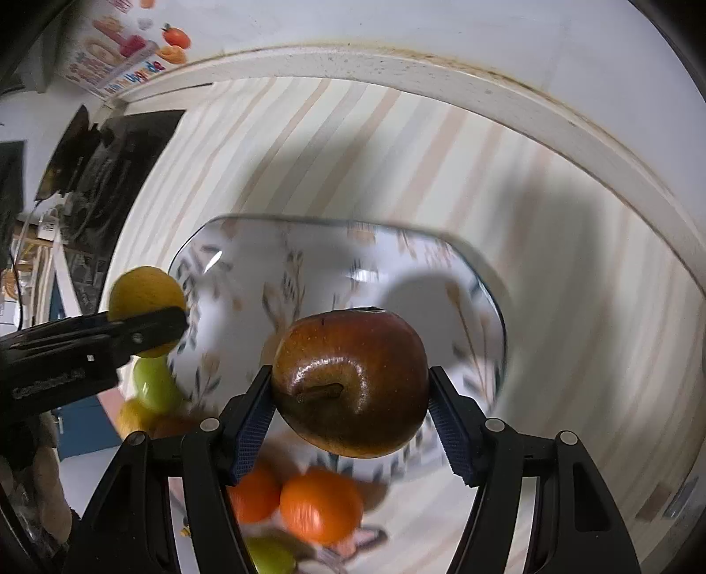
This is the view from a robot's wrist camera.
### From this vantage point, how far off is the spot at pixel <415, 318>? (Unit: millimetres) Number only.
171

### If I'm looking through this camera, how far away is the spot at pixel <199, 187>? (Unit: millimetres) Number only.
247

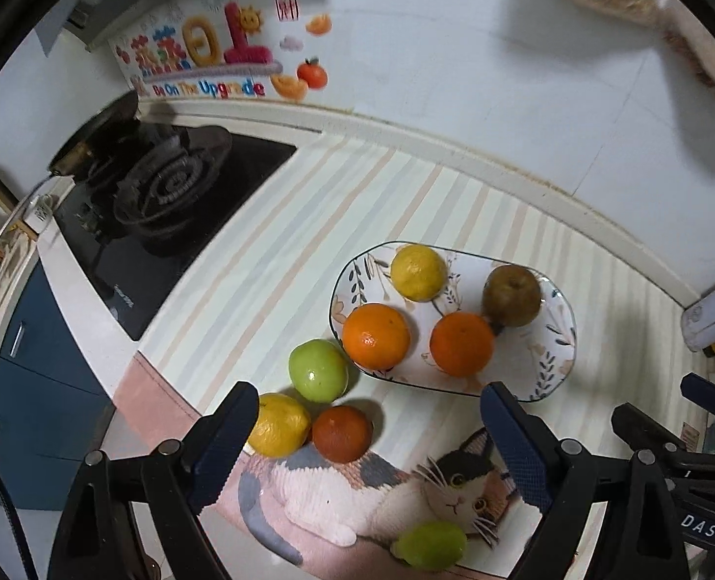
### From this vantage point, how far off is the spot at pixel <131, 285>? (Unit: millimetres) Number only.
366

### If I'm looking through this camera, how far away is the spot at pixel <553, 132>? (Unit: millimetres) Number only.
283

